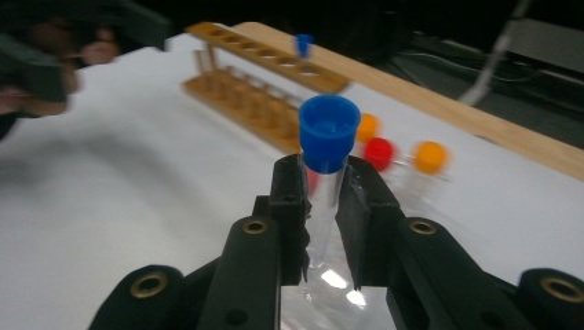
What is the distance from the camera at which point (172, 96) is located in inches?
17.20

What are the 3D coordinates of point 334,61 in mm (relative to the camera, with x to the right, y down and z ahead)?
(81, -196, 559)

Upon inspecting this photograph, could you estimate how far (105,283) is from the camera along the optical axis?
24.6 centimetres

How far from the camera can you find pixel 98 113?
0.408 metres

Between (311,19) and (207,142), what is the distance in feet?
4.616

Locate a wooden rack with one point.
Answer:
(255, 90)

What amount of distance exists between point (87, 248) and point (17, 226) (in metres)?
0.080

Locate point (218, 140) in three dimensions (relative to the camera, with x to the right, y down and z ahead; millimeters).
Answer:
(-90, -31, 371)

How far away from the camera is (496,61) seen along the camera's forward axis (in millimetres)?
1410

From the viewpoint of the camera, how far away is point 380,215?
75 millimetres

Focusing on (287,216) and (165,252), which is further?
(165,252)

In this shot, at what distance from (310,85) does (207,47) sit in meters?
0.187

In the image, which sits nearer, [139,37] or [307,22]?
[139,37]

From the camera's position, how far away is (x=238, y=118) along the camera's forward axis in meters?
0.382

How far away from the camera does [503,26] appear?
172.9cm

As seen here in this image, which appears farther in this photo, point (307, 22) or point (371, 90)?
point (307, 22)

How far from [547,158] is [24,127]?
2.223 feet

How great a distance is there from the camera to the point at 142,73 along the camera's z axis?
1.584 ft

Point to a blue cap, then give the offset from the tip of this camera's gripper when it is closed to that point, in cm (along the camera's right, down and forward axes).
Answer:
[328, 131], offset (0.0, -1.6, -4.3)
